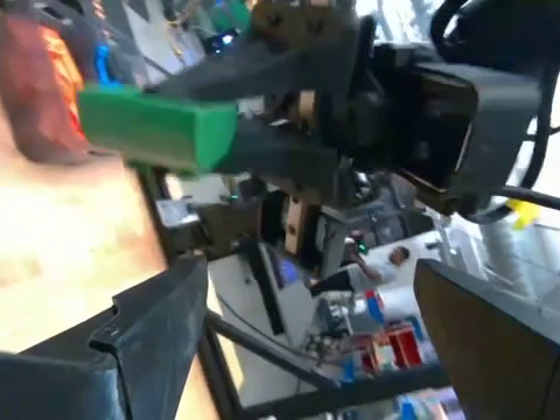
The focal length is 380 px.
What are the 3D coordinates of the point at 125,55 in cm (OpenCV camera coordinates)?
(-27.9, -27.8, 67.6)

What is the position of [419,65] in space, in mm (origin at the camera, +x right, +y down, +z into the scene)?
(59, -61, 160)

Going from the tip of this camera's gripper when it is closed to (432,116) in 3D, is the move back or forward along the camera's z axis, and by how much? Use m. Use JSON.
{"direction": "forward", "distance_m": 0.046}

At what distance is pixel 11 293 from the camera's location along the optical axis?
0.38 metres

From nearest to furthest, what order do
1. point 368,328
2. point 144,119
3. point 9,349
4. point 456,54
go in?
point 144,119, point 456,54, point 9,349, point 368,328

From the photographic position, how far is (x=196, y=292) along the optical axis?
100 millimetres

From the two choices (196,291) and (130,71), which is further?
(130,71)

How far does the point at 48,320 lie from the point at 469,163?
0.45 m

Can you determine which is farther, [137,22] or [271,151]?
[137,22]

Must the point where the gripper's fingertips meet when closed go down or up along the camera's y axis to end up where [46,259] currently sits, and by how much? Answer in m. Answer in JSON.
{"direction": "down", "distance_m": 0.038}

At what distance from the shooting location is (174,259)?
71.4 centimetres

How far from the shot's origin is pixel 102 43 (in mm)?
592

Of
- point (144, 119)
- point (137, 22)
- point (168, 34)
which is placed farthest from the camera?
point (168, 34)

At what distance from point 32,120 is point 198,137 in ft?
1.47

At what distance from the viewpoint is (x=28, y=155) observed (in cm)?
45.3

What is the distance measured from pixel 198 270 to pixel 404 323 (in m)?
5.54

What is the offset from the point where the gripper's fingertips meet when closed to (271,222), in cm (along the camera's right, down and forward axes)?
(-1.4, -1.3, 12.5)

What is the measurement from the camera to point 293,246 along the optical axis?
214 millimetres

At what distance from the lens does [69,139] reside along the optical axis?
0.46m

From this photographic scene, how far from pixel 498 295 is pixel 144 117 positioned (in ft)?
0.30

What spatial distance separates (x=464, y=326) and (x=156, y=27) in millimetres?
3979

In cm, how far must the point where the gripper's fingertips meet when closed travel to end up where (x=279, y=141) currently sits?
7.1

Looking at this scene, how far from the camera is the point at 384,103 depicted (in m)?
0.17

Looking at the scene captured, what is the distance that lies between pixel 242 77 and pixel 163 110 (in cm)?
5.3

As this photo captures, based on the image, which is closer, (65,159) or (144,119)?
(144,119)

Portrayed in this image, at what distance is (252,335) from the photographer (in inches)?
28.80

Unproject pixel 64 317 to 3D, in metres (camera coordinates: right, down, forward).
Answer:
(-0.252, 0.127, 0.435)
